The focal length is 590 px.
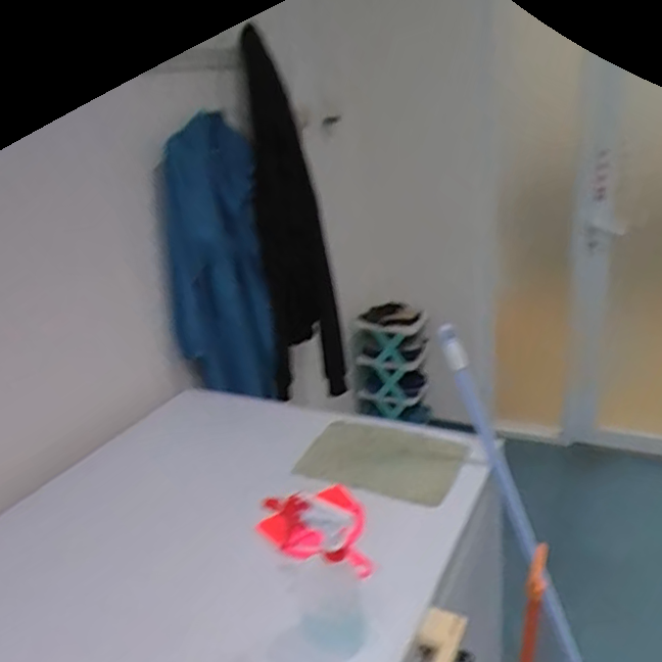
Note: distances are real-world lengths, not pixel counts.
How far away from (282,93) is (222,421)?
946mm

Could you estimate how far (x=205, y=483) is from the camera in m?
1.36

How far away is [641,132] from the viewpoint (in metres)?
2.01

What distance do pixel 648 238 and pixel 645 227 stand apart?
0.141 feet

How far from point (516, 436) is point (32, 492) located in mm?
1942

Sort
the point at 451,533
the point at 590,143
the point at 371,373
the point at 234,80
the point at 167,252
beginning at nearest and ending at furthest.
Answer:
the point at 451,533, the point at 167,252, the point at 234,80, the point at 590,143, the point at 371,373

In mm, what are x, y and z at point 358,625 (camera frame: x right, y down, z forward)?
(36, 389, 778)

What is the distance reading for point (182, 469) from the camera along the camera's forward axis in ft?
4.42

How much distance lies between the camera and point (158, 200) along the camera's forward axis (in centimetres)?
137.4

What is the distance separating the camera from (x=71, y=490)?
1172mm

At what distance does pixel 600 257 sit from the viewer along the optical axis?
7.167ft

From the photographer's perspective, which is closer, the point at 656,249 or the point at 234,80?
the point at 234,80

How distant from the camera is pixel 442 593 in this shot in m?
0.86

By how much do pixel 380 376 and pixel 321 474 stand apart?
1328 millimetres

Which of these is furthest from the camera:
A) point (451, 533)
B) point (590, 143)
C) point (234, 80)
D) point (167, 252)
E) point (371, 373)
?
point (371, 373)

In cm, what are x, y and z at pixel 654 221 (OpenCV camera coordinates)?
(117.2, -39.8, 213.3)

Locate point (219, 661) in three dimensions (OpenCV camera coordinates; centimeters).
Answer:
(-14.4, 42.6, 76.0)

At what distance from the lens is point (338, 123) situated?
2082 mm

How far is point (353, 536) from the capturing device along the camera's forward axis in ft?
3.05

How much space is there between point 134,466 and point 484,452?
0.74 m

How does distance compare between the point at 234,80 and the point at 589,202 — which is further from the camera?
the point at 589,202

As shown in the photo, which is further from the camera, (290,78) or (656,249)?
(656,249)

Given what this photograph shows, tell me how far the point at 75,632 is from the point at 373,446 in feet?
1.89
